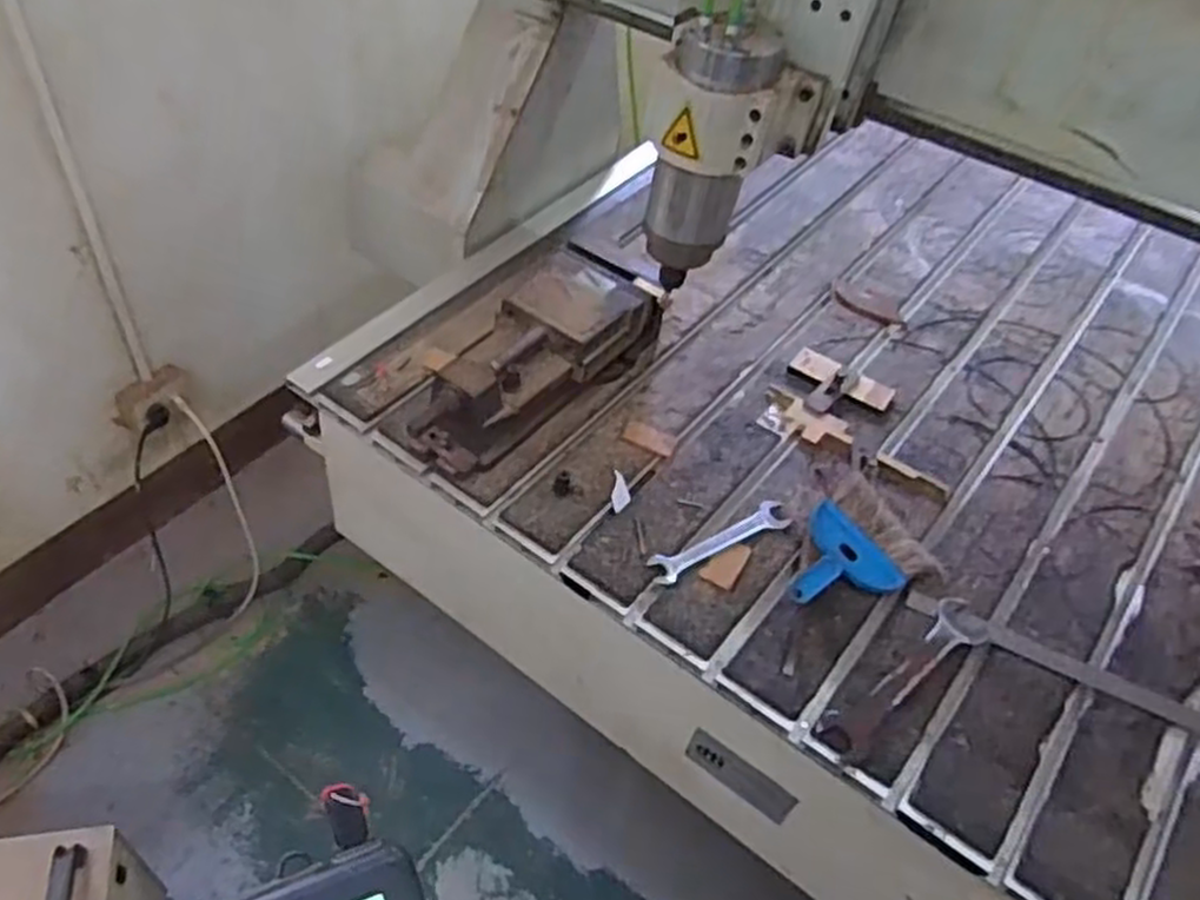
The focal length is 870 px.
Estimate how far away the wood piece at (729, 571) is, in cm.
96.7
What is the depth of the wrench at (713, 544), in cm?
98.4
